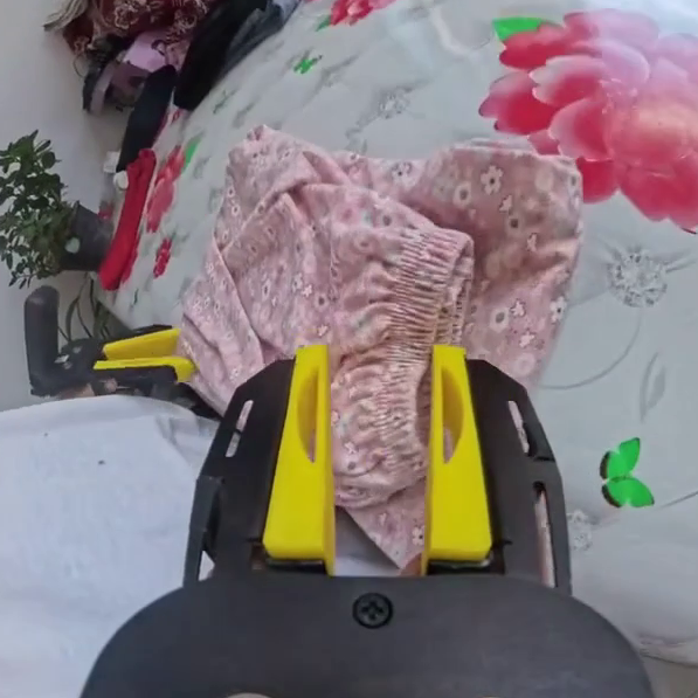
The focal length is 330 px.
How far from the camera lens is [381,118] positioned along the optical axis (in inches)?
9.33

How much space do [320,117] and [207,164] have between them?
253 mm

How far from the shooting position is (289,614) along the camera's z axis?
42 mm

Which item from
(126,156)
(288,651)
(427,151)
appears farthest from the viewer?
(126,156)

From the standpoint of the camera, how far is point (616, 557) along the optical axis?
111mm

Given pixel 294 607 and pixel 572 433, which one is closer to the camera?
pixel 294 607

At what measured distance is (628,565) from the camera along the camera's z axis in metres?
0.106

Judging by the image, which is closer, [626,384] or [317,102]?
[626,384]

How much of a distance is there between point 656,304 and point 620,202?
0.190 feet

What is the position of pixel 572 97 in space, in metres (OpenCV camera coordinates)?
(0.138, -0.160, 0.142)

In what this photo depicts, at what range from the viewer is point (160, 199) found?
56.5 centimetres

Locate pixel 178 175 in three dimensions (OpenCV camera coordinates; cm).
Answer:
(-31.9, -32.1, 52.2)

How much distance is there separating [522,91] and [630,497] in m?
0.252

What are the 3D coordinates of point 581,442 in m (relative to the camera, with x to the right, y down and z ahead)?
(0.115, 0.046, 0.135)

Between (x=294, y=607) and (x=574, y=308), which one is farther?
(x=574, y=308)

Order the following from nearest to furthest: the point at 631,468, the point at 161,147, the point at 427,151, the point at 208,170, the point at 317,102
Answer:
the point at 631,468
the point at 427,151
the point at 317,102
the point at 208,170
the point at 161,147

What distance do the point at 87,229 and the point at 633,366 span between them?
1.059 m

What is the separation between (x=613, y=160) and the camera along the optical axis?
0.130m

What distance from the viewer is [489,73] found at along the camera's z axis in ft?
0.586

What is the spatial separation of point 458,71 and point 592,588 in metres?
0.352

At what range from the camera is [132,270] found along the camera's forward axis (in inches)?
24.82

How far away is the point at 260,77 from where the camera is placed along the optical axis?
1.283ft

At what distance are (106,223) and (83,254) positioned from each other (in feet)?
0.410
